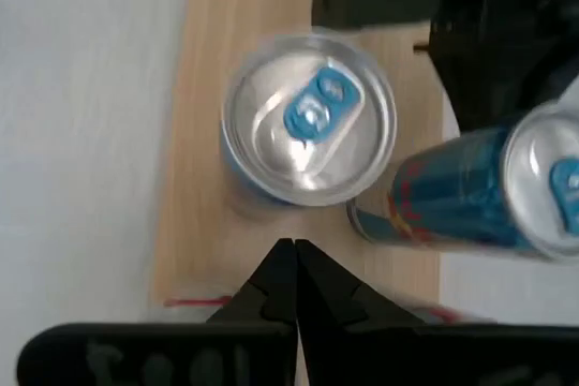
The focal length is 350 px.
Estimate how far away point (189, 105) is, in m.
0.24
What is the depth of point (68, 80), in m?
0.27
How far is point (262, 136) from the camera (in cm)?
9.9
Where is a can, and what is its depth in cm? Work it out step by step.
Pixel: (308, 135)
Opposite edges: (301, 35), (313, 206)
Size in the image = sqrt((313 - 301)^2 + (206 - 35)^2) = 171 px
Actual size: about 5.1 cm
Depth = focal length * actual size / size in the image = 350 * 5.1 / 171 = 10.4 cm
